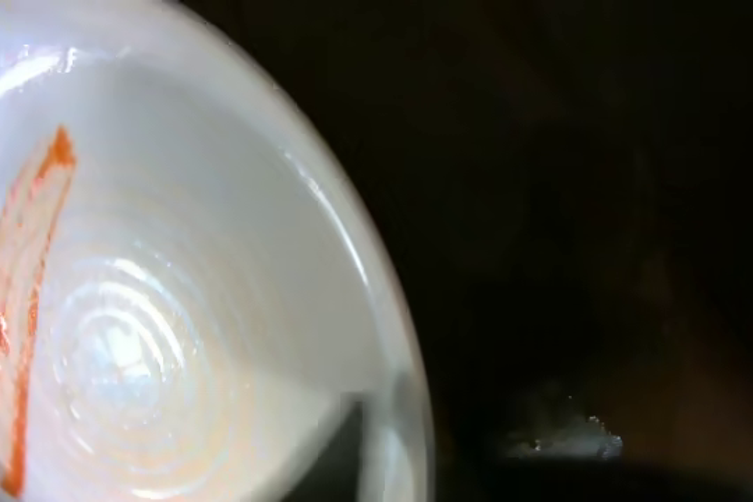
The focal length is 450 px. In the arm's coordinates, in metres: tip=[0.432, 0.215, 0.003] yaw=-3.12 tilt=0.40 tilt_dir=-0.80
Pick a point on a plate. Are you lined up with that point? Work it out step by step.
Plate: pixel (170, 347)
Spot straight below the gripper: (409, 403)
Gap right in the image ≈ -0.067 m
Gap up in the image ≈ 0.004 m
Image right, in the arm's axes = (cos(yaw), sin(yaw)) = (cos(-3.12), sin(-3.12)) = (-1.000, -0.022)
Image up, in the arm's axes = (-sin(yaw), cos(yaw)) = (0.022, -1.000)
Move = gap right × image right + gap up × image up = -0.067 × (-1.000, -0.022) + 0.004 × (0.022, -1.000) = (0.067, -0.003) m
Target = tip + move = (0.432, 0.215) + (0.067, -0.003) = (0.499, 0.212) m
Distance to move = √(0.067² + (-0.003)²) = 0.067 m
Lined up (within 0.02 m)? 0.067 ≥ 0.02, so no
